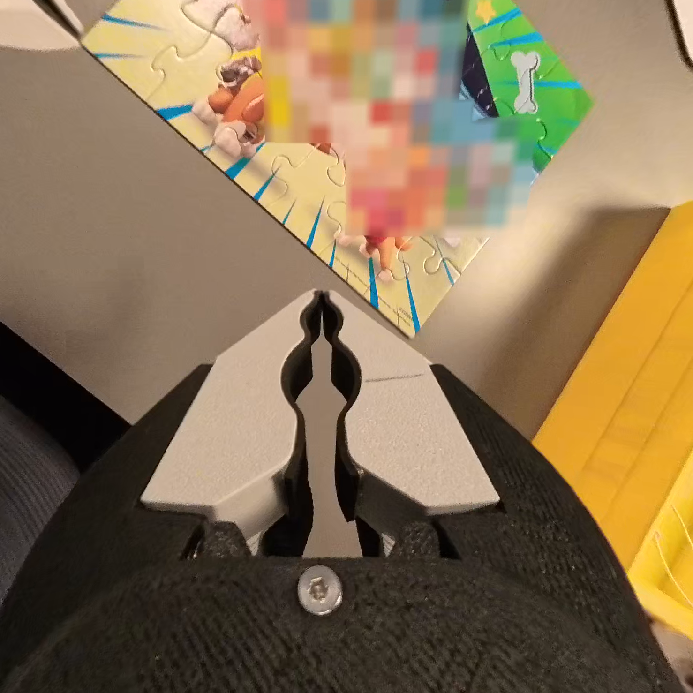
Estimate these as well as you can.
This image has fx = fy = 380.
the spot at (621, 553) range from camera (millimeters)	205
depth of the spot at (634, 64) (millimeters)	298
camera depth of the spot at (237, 305) (millimeters)	231
distance between the spot at (690, 123) and the spot at (87, 295) (millimeters)	470
depth of the spot at (689, 690) (millimeters)	351
viewer distance to the spot at (87, 295) (millimeters)	207
direct distance the spot at (237, 305)–the spot at (689, 690) (millimeters)	486
depth reading for the spot at (594, 377) (millimeters)	285
